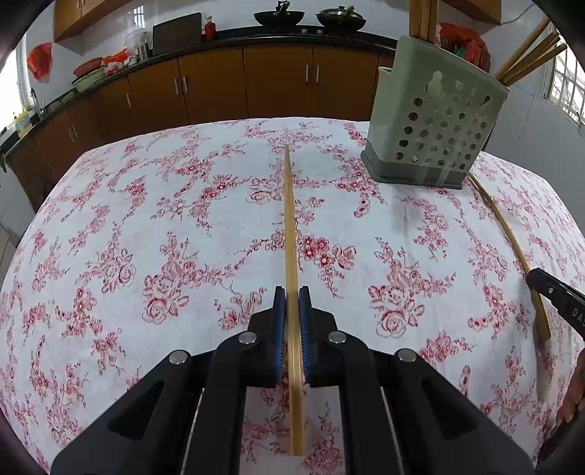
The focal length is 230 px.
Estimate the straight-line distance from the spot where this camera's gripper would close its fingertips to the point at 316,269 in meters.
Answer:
0.025

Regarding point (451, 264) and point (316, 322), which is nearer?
point (316, 322)

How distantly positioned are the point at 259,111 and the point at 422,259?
1.324 m

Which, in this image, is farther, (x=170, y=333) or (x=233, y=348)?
(x=170, y=333)

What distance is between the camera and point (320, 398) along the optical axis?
0.094 m

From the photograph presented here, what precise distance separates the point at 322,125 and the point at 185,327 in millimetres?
281

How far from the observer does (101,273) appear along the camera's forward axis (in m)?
0.131

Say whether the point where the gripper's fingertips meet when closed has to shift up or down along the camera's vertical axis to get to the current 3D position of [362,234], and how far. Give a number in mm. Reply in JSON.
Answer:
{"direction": "up", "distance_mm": 37}

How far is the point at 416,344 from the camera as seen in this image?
0.109 meters

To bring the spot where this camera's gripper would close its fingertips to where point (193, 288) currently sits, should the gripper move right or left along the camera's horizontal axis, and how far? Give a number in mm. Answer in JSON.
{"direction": "left", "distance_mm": 62}

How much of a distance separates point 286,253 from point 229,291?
1.69 inches

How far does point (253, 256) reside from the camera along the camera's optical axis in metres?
0.148

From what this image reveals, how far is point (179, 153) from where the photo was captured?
0.231 m

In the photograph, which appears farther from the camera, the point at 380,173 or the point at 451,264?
the point at 380,173

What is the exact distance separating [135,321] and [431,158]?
0.929 ft

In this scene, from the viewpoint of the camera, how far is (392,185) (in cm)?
20.3

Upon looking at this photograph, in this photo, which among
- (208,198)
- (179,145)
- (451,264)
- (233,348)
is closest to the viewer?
(233,348)

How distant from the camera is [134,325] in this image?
110 mm

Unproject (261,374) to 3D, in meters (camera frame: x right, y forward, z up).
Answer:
(-0.010, 0.065, -0.046)

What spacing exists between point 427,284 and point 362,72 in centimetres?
133.4

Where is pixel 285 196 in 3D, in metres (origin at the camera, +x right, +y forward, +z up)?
(-0.005, 0.182, 0.034)

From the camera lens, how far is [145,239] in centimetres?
15.4

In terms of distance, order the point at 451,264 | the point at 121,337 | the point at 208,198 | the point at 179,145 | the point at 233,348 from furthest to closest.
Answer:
the point at 179,145 → the point at 208,198 → the point at 451,264 → the point at 121,337 → the point at 233,348

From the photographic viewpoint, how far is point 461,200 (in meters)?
0.197

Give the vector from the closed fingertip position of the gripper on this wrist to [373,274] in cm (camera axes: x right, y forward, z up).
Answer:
(5.4, 1.0, 1.0)

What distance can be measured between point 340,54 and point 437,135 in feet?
3.872

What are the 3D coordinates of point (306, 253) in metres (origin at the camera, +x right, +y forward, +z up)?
(0.010, 0.151, -0.011)
